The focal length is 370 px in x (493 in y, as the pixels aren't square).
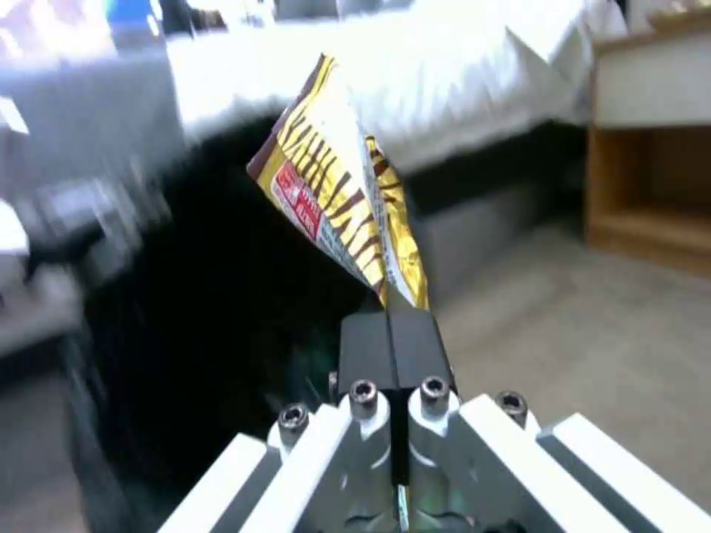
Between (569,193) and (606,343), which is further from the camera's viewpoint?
(569,193)

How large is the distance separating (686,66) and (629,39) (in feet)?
0.430

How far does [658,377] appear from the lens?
64.3 centimetres

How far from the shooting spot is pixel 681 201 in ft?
3.463

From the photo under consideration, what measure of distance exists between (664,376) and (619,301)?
229 millimetres

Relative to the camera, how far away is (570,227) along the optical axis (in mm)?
1225

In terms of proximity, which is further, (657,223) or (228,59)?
(657,223)

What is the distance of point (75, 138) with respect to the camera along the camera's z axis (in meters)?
0.524

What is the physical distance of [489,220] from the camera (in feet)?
3.470

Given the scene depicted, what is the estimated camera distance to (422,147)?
796 millimetres

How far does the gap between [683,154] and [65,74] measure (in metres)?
1.485

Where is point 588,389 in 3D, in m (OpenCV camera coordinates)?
(0.415, 0.170, 0.646)

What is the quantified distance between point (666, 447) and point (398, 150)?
0.575 metres

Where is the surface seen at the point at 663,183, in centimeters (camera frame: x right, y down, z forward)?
(95.5, -18.5, 112.0)

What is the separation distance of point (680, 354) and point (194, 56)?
37.38 inches

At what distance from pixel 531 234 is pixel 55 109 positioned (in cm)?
125.6

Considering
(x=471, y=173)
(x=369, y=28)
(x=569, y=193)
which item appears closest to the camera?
(x=369, y=28)

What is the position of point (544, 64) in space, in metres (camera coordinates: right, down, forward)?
(0.466, -0.367, 0.893)

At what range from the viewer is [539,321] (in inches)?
33.11

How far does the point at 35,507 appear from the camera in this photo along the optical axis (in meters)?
0.633

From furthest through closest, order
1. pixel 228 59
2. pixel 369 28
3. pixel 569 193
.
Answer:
1. pixel 569 193
2. pixel 369 28
3. pixel 228 59

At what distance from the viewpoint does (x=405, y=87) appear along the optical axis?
0.754 meters

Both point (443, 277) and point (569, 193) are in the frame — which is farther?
point (569, 193)
